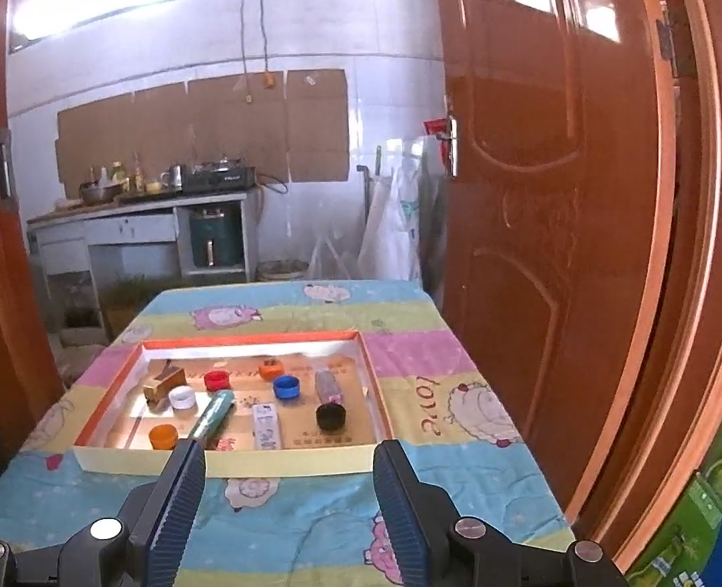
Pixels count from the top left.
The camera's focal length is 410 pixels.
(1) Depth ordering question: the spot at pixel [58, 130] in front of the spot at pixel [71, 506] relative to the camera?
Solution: Nope
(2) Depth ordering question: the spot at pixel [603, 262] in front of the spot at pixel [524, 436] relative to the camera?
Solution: Yep
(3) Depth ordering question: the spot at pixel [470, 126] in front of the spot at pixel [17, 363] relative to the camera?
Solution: Nope
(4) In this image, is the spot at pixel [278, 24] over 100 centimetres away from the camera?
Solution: Yep
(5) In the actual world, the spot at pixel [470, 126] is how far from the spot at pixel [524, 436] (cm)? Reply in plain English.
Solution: Roughly 79.4 centimetres.
